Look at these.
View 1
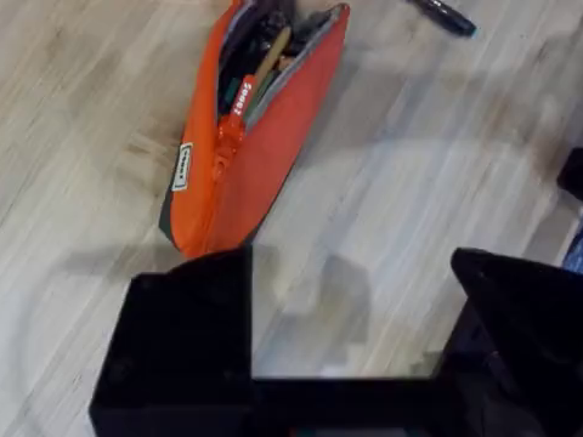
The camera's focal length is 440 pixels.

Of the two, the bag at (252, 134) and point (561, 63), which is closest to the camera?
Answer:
The bag at (252, 134)
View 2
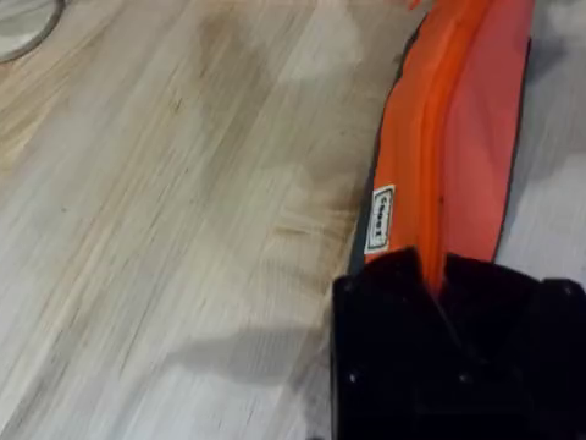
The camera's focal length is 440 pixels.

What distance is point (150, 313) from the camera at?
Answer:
Approximately 0.273 m
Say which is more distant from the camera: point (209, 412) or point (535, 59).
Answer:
Point (535, 59)
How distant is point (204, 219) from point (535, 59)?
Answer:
Approximately 0.254 m
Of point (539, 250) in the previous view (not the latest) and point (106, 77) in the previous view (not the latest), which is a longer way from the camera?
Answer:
Point (539, 250) in the previous view (not the latest)
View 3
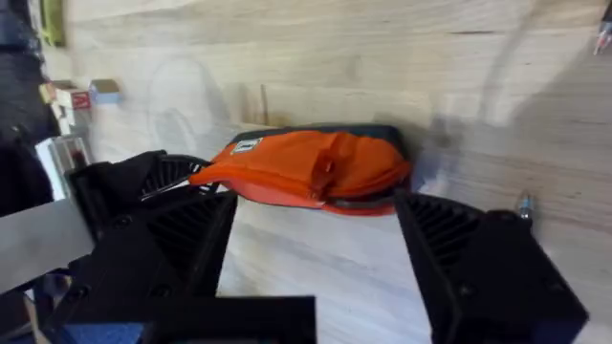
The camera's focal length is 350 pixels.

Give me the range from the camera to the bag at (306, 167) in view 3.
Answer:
Approximately 0.264 m
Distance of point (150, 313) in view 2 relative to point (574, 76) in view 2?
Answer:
Approximately 0.322 m
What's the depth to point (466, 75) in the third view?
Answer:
Approximately 0.269 m
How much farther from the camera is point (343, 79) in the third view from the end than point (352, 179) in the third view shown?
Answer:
0.169 m
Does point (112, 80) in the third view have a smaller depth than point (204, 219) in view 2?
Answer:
No
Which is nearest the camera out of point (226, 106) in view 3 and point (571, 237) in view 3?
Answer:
Point (571, 237) in view 3
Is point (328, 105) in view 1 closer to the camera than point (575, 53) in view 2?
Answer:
No
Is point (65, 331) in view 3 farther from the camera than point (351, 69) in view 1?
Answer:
No
